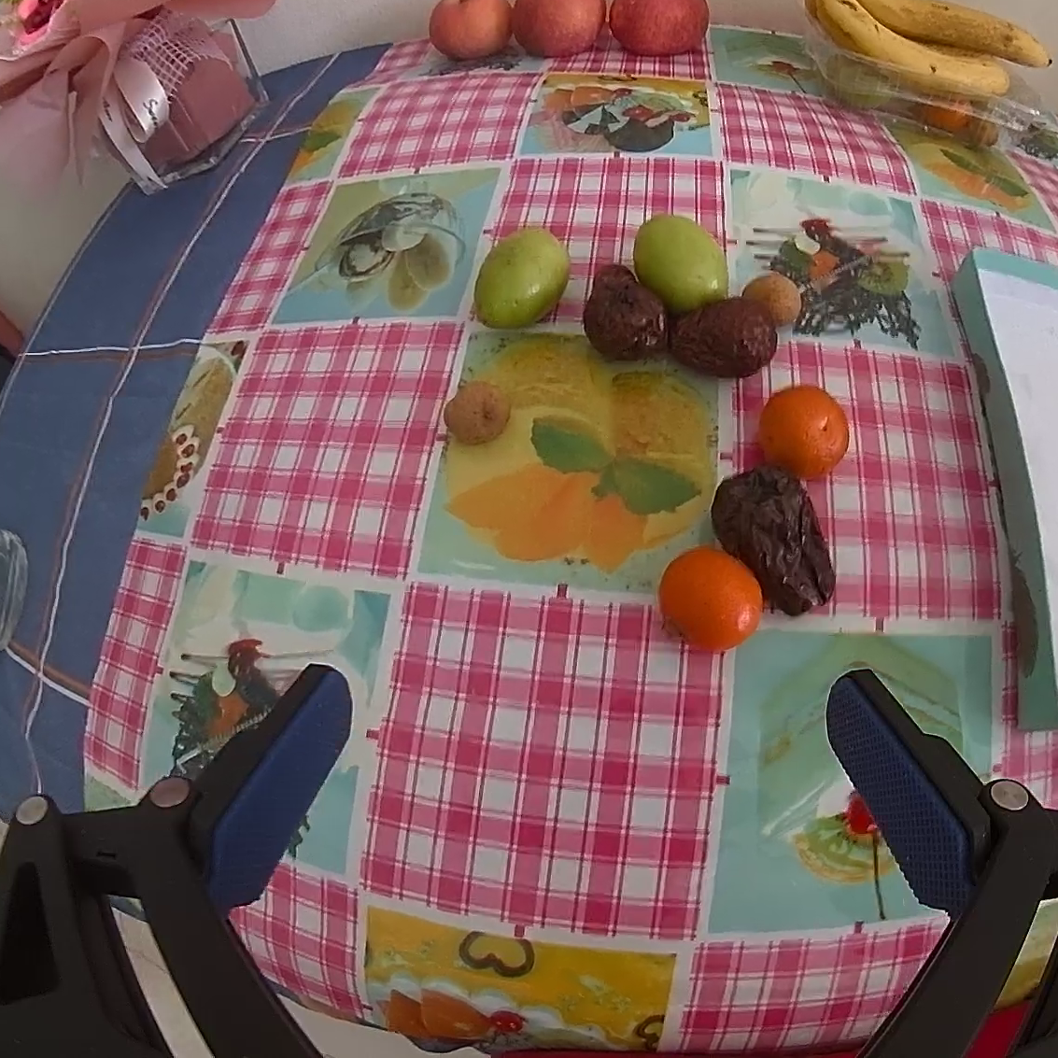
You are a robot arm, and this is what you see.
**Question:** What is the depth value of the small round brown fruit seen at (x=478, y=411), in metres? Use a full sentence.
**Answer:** The camera sees the small round brown fruit seen at (x=478, y=411) at a depth of 0.216 metres.

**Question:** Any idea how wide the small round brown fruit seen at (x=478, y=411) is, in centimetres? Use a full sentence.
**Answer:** The small round brown fruit seen at (x=478, y=411) measures 2.6 centimetres across.

